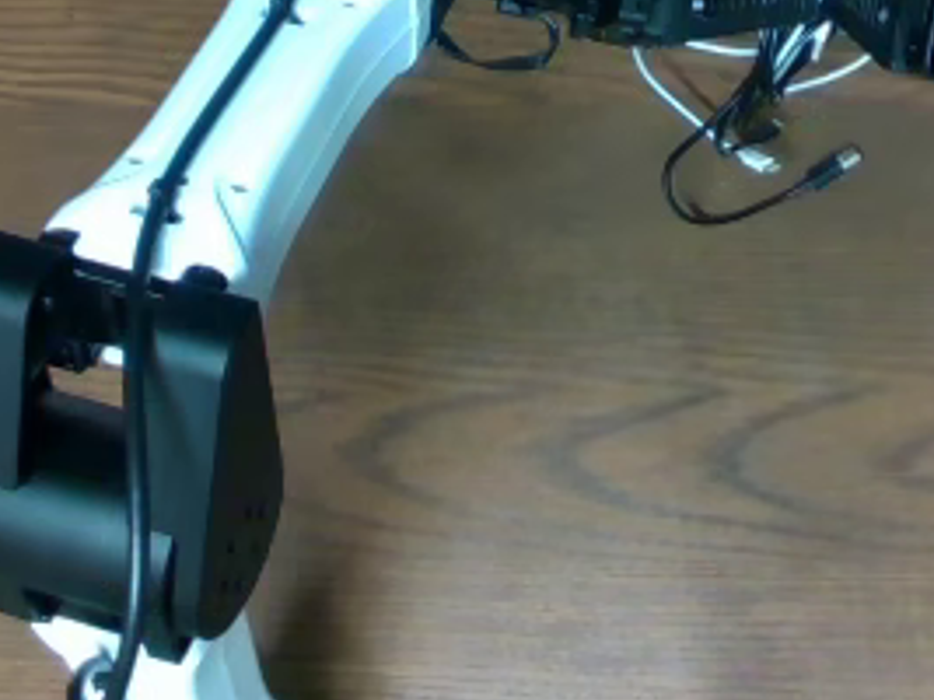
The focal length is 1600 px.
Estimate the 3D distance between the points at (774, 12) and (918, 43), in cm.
6.9
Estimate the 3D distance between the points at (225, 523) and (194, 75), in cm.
14.8
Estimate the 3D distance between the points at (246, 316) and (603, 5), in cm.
29.2
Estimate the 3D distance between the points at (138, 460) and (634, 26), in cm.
29.7
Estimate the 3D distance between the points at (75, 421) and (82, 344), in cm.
2.4
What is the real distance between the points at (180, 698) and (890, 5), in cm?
46.7
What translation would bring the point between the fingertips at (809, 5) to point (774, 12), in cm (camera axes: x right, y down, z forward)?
-1.8, 0.5, -1.2
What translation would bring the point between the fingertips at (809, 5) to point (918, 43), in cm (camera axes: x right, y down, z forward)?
4.2, 2.2, -4.1
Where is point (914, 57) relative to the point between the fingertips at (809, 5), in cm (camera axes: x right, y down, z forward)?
4.1, 2.8, -4.0
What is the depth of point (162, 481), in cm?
47.0
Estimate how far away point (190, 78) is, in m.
0.53
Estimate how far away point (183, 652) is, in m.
0.52
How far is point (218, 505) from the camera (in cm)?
47.5
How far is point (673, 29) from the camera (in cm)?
70.5
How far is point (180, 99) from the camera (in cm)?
52.3
